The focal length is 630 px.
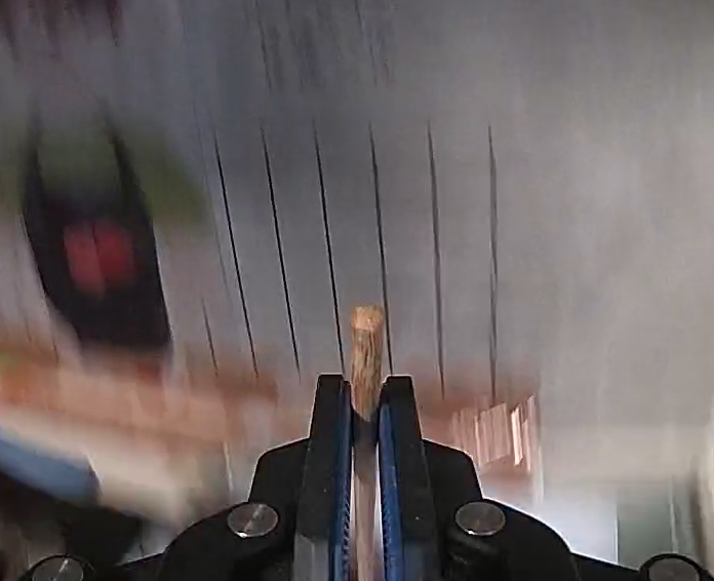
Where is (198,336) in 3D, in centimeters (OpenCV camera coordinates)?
(-14.1, 4.2, 55.2)

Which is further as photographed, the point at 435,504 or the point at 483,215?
the point at 483,215

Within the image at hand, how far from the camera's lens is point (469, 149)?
1.353 feet

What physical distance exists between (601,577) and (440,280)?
394 mm

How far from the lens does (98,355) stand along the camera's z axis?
1.989ft

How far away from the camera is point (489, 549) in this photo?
74 mm

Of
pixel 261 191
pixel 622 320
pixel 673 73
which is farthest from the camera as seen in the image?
pixel 261 191

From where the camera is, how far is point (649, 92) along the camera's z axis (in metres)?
0.361

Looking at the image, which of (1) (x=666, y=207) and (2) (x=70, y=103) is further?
(2) (x=70, y=103)

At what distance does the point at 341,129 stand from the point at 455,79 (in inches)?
3.49

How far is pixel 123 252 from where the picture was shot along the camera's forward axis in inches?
21.10

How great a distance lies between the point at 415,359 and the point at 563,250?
14.7cm

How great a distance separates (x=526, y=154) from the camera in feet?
1.324

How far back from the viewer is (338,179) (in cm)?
44.9

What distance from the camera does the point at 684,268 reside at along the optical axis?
40.5cm

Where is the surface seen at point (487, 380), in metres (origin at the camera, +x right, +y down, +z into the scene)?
(0.103, 0.072, 0.489)

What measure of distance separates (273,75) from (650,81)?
0.259 m

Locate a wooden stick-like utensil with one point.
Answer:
(367,357)
